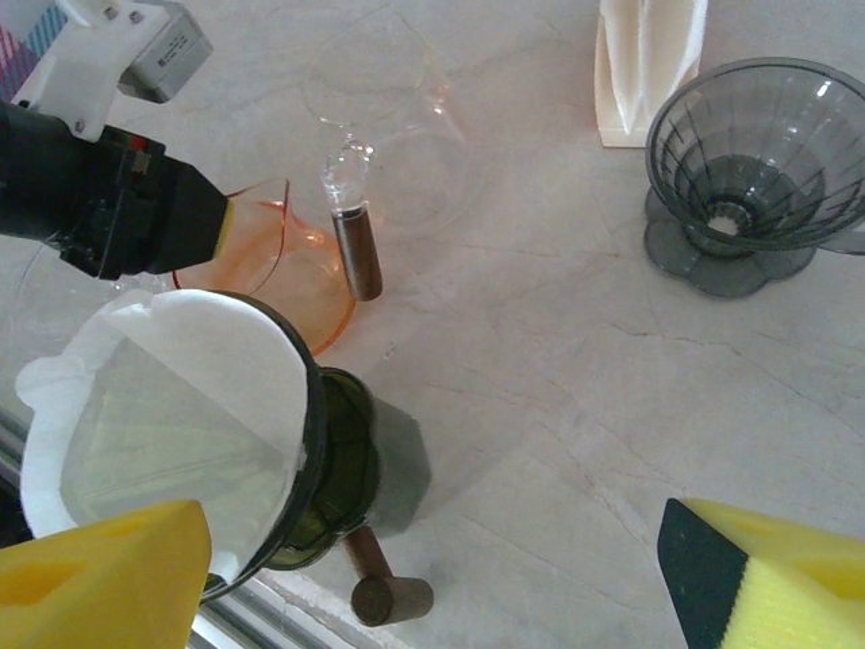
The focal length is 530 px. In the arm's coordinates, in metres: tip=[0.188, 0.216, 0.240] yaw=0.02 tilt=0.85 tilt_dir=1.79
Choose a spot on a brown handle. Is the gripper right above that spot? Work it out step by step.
Brown handle: pixel (385, 583)
Going straight down, the gripper lands at: (524, 528)
Offset right in the image ≈ -0.053 m
Offset up in the image ≈ -0.022 m
Image right, in the arm's axes = (cos(yaw), sin(yaw)) = (cos(0.02), sin(0.02)) = (1.000, 0.020)
Image up, in the arm's axes = (-sin(yaw), cos(yaw)) = (-0.020, 1.000)
Move = offset right · image right + offset up · image up = -0.053 · (1.000, 0.020) + (-0.022) · (-0.020, 1.000) = (-0.053, -0.023) m
Goal = tip + move = (0.188, 0.216) + (-0.053, -0.023) = (0.135, 0.193) m
Length of the move = √((-0.053)² + (-0.023)²) = 0.058 m
Lined up (within 0.02 m)? 0.058 ≥ 0.02, so no
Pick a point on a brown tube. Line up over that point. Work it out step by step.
Brown tube: pixel (354, 244)
Going straight down, the gripper lands at: (524, 528)
Offset right in the image ≈ -0.079 m
Offset up in the image ≈ 0.152 m
Image right, in the arm's axes = (cos(yaw), sin(yaw)) = (cos(0.02), sin(0.02)) = (1.000, 0.020)
Image up, in the arm's axes = (-sin(yaw), cos(yaw)) = (-0.020, 1.000)
Move = offset right · image right + offset up · image up = -0.079 · (1.000, 0.020) + 0.152 · (-0.020, 1.000) = (-0.082, 0.150) m
Goal = tip + move = (0.188, 0.216) + (-0.082, 0.150) = (0.106, 0.366) m
Length of the move = √((-0.082)² + 0.150²) = 0.171 m
Lined up before the move (within 0.02 m)? 0.171 ≥ 0.02, so no
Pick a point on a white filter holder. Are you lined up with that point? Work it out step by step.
White filter holder: pixel (649, 54)
Going straight down, the gripper lands at: (524, 528)
Offset right in the image ≈ 0.098 m
Offset up in the image ≈ 0.264 m
Image right, in the arm's axes = (cos(yaw), sin(yaw)) = (cos(0.02), sin(0.02)) = (1.000, 0.020)
Image up, in the arm's axes = (-sin(yaw), cos(yaw)) = (-0.020, 1.000)
Move = offset right · image right + offset up · image up = 0.098 · (1.000, 0.020) + 0.264 · (-0.020, 1.000) = (0.093, 0.266) m
Goal = tip + move = (0.188, 0.216) + (0.093, 0.266) = (0.281, 0.482) m
Length of the move = √(0.093² + 0.266²) = 0.282 m
Lined up (within 0.02 m)? 0.282 ≥ 0.02, so no
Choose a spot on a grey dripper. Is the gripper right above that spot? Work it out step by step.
Grey dripper: pixel (752, 162)
Going straight down, the gripper lands at: (524, 528)
Offset right in the image ≈ 0.145 m
Offset up in the image ≈ 0.191 m
Image right, in the arm's axes = (cos(yaw), sin(yaw)) = (cos(0.02), sin(0.02)) = (1.000, 0.020)
Image up, in the arm's axes = (-sin(yaw), cos(yaw)) = (-0.020, 1.000)
Move = offset right · image right + offset up · image up = 0.145 · (1.000, 0.020) + 0.191 · (-0.020, 1.000) = (0.141, 0.194) m
Goal = tip + move = (0.188, 0.216) + (0.141, 0.194) = (0.329, 0.410) m
Length of the move = √(0.141² + 0.194²) = 0.240 m
Lined up (within 0.02 m)? 0.240 ≥ 0.02, so no
